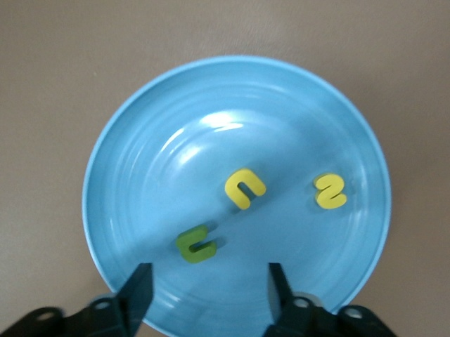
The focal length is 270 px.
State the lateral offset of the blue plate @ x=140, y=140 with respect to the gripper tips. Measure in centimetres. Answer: 5 centimetres to the left
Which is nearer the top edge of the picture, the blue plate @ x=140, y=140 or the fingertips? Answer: the blue plate @ x=140, y=140
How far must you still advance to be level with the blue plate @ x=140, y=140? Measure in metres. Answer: 0.02 metres
